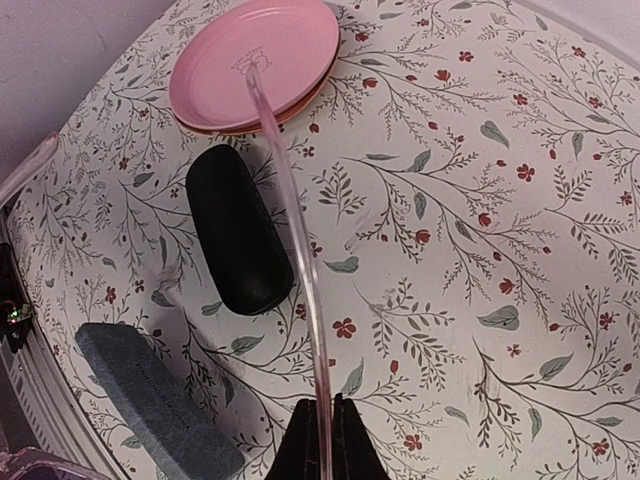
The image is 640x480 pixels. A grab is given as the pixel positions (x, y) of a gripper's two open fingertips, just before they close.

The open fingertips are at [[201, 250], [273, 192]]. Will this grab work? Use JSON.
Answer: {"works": true}

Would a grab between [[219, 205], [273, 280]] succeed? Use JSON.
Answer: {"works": false, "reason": "too_narrow"}

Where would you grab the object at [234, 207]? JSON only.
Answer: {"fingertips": [[198, 246], [280, 198]]}

